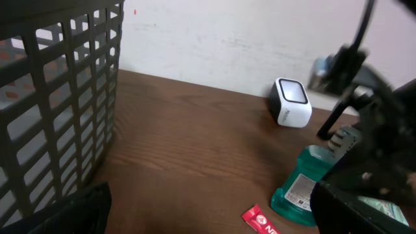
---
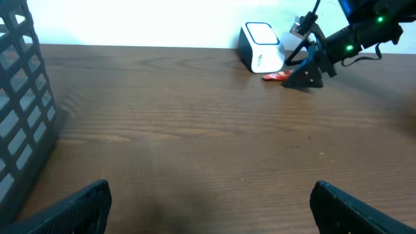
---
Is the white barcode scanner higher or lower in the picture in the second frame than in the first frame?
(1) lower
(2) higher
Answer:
2
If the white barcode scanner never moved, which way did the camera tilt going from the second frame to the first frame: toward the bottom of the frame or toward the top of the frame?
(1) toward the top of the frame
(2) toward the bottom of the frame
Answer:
1
